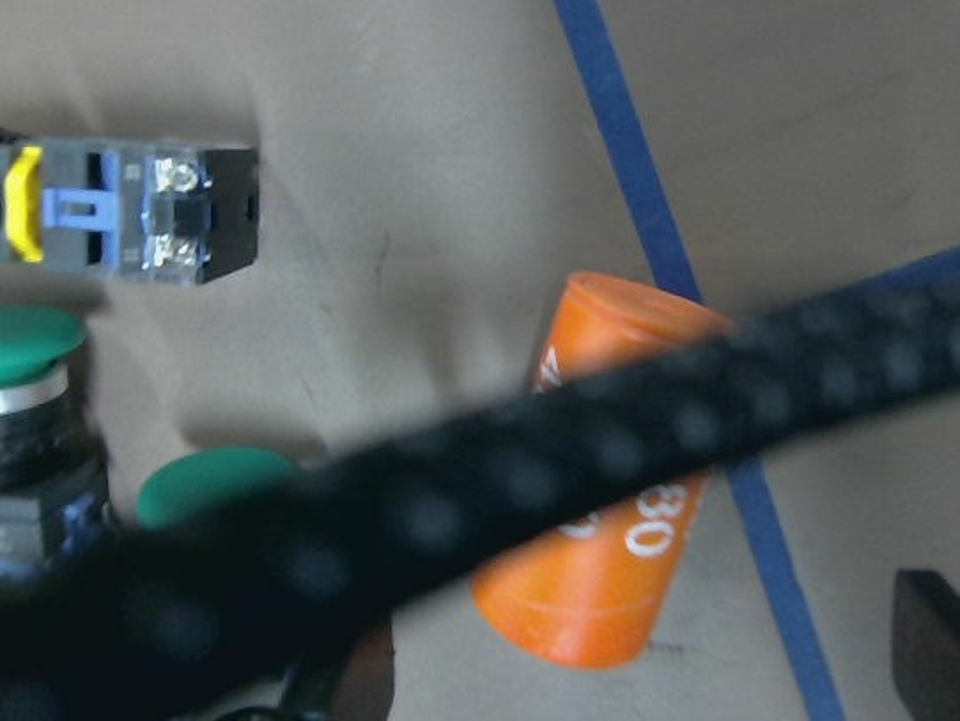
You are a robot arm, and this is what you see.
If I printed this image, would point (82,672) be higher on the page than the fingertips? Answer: No.
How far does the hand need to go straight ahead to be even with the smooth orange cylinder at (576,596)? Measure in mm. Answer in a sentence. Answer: The forward offset of the smooth orange cylinder at (576,596) from the gripper's fingertips along the tool axis is 27 mm.
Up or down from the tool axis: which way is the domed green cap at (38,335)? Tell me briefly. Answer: It's up in the gripper's frame.
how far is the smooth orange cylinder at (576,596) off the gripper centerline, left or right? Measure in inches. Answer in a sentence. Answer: Measured sideways from the fingers, the position of the smooth orange cylinder at (576,596) is 0.5 in to the left.
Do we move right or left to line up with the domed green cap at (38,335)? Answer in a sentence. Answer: Measured against the claw, the domed green cap at (38,335) lies left.
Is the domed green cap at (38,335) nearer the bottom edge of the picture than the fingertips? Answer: No.
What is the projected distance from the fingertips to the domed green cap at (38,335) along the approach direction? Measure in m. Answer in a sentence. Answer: Along where the gripper points, the separation between its tips and the domed green cap at (38,335) is 0.039 m.
